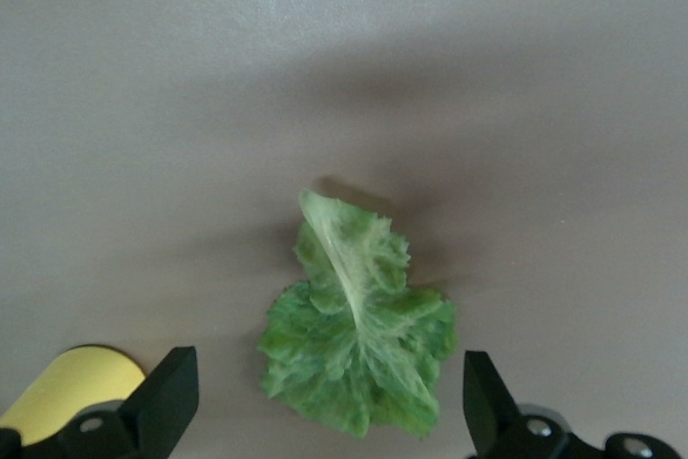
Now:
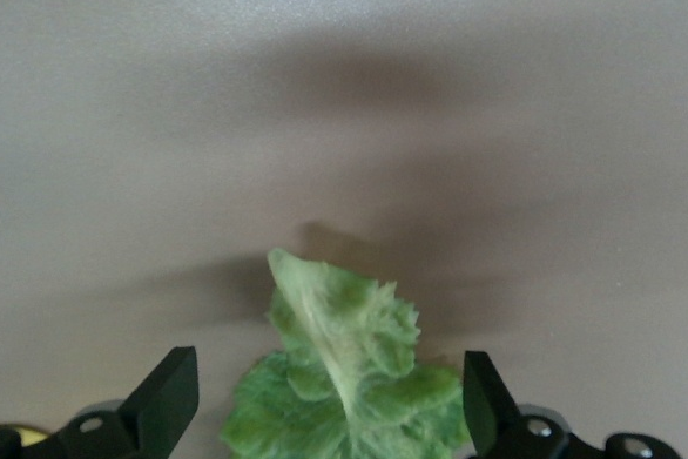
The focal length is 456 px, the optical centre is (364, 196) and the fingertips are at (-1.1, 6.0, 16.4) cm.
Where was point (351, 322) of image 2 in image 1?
[358, 246]
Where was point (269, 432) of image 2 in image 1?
[296, 343]
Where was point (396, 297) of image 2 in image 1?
[391, 231]
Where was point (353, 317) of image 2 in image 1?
[360, 242]
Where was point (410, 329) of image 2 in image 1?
[402, 255]
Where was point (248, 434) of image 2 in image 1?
[280, 344]
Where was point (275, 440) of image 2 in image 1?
[301, 348]
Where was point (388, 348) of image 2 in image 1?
[386, 271]
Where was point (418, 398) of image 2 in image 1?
[410, 309]
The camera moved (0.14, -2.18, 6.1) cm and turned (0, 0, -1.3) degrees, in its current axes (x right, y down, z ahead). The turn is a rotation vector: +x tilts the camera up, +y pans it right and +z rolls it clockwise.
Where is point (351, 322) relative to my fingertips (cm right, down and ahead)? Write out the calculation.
In image 1: (358, 246)
Lens distortion: small
Without the rotation = (358, 246) rotated by (0, 0, 1.3) degrees = (357, 246)
Parallax in y = 246 - 322 = -76 px
Pixels from centre = 246 - 196 = 50 px
Depth = (focal length × move down - pixels from centre × move ahead) / parallax = (456 × (-2.18) - 50 × 6.1) / (-76) = (-994.08 - 305) / (-76) = -1299.08 / (-76) = 17.1 cm
Right of the camera = (x - centre x) × depth / focal length = (351 - 364) × 17.1 / 456 = -0.5 cm
Down from the camera = (y - centre y) × depth / focal length = (322 - 196) × 17.1 / 456 = 4.7 cm
From the fingertips = (right, down, depth) - fingertips = (-0.5, 4.7, 17.1) - (-1.1, 6.0, 16.4) = (0.6, -1.3, 0.7) cm
Between the fingers? maybe
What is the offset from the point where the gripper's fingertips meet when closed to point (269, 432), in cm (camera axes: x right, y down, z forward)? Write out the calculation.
In image 1: (296, 343)
Lens distortion: small
Without the rotation = (296, 343) rotated by (0, 0, 1.3) degrees = (293, 341)
Parallax in y = 341 - 432 = -91 px
Pixels from centre = 341 - 196 = 145 px
Depth = (focal length × move down - pixels from centre × move ahead) / parallax = (456 × (-2.18) - 145 × 6.1) / (-91) = (-994.08 - 884.5) / (-91) = -1878.58 / (-91) = 20.6 cm
Right of the camera = (x - centre x) × depth / focal length = (269 - 364) × 20.6 / 456 = -4.3 cm
Down from the camera = (y - centre y) × depth / focal length = (432 - 196) × 20.6 / 456 = 10.7 cm
From the fingertips = (right, down, depth) - fingertips = (-4.3, 10.7, 20.6) - (-1.1, 6.0, 16.4) = (-3.2, 4.7, 4.2) cm
Between the fingers? no
